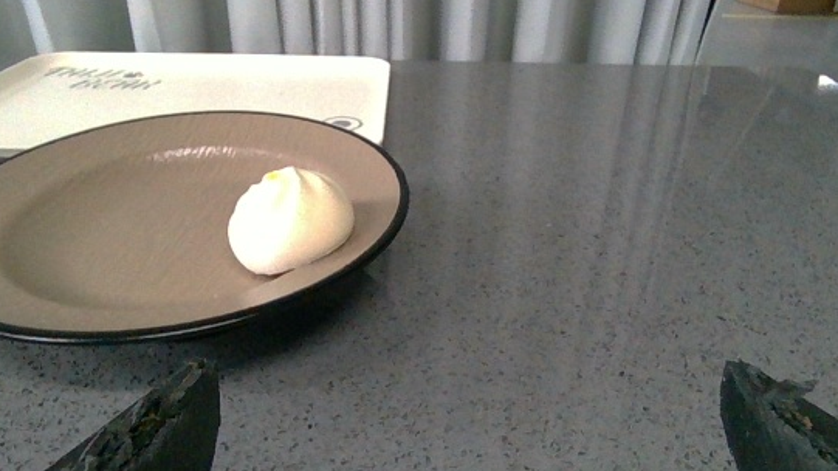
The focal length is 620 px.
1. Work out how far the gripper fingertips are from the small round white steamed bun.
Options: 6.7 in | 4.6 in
6.7 in
